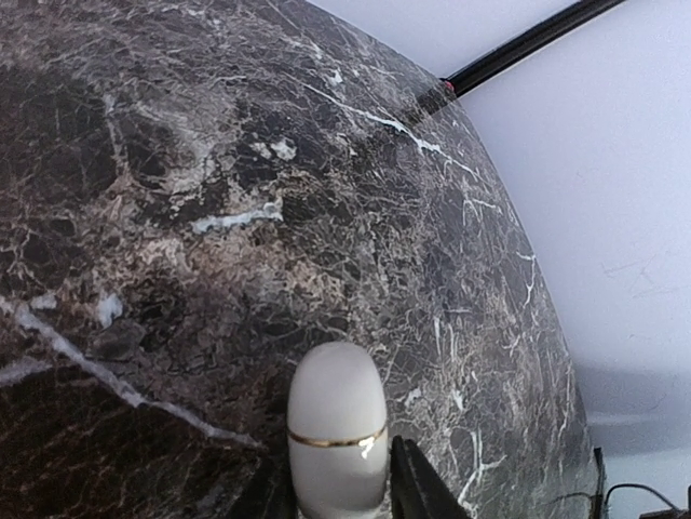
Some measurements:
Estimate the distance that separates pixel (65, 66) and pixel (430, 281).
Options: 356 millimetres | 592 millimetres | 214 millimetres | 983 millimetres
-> 214 millimetres
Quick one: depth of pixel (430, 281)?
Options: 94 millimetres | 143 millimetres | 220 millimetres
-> 220 millimetres
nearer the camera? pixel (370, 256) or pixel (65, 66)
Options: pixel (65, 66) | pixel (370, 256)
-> pixel (65, 66)
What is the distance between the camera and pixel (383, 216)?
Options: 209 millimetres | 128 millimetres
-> 209 millimetres
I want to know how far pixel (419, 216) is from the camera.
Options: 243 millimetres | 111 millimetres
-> 243 millimetres
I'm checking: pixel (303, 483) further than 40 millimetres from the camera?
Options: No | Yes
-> Yes
